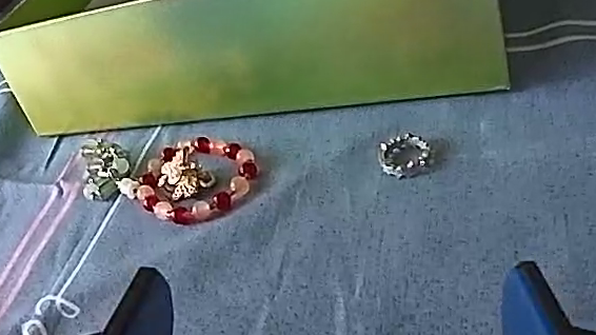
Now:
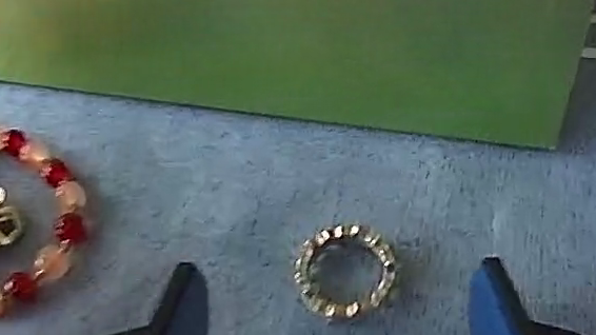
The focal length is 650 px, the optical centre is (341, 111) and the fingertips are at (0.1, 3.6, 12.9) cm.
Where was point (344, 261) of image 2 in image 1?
[403, 149]
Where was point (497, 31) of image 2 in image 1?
[457, 22]
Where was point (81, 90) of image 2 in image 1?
[237, 116]
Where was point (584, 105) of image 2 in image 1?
[525, 70]
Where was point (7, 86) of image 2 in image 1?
[187, 124]
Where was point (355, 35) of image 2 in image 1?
[387, 41]
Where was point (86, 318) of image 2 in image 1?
[263, 204]
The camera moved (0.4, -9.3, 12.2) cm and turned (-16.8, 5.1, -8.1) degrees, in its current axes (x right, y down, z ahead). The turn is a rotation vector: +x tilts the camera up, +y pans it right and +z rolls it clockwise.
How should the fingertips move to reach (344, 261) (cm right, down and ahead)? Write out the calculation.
In image 1: (403, 149)
Lens distortion: small
Without the rotation = (403, 149) rotated by (16.8, -5.1, 8.1) degrees = (353, -39)
Parallax in y = -39 - 261 = -300 px
Pixels from centre = -39 - 111 = -150 px
Depth = (focal length · move down - pixels from centre · move ahead) / parallax = (650 · (-9.3) - (-150) · 12.2) / (-300) = (-6045 - (-1830)) / (-300) = -4215 / (-300) = 14.1 cm
Right of the camera = (x - centre x) · depth / focal length = (344 - 341) · 14.1 / 650 = 0.1 cm
Down from the camera = (y - centre y) · depth / focal length = (261 - 111) · 14.1 / 650 = 3.3 cm
Offset = (right, down, depth) - fingertips = (0.1, 3.3, 14.1) - (0.1, 3.6, 12.9) = (0.0, -0.3, 1.2) cm
Between the fingers? maybe
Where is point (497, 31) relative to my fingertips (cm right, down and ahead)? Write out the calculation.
In image 1: (457, 22)
Lens distortion: small
Without the rotation = (457, 22) rotated by (16.8, -5.1, 8.1) degrees = (431, -168)
Parallax in y = -168 - 31 = -199 px
Pixels from centre = -168 - 111 = -279 px
Depth = (focal length · move down - pixels from centre · move ahead) / parallax = (650 · (-9.3) - (-279) · 12.2) / (-199) = (-6045 - (-3403.8)) / (-199) = -2641.2 / (-199) = 13.3 cm
Right of the camera = (x - centre x) · depth / focal length = (497 - 341) · 13.3 / 650 = 3.2 cm
Down from the camera = (y - centre y) · depth / focal length = (31 - 111) · 13.3 / 650 = -1.6 cm
Offset = (right, down, depth) - fingertips = (3.2, -1.6, 13.3) - (0.1, 3.6, 12.9) = (3.1, -5.2, 0.4) cm
Between the fingers? no
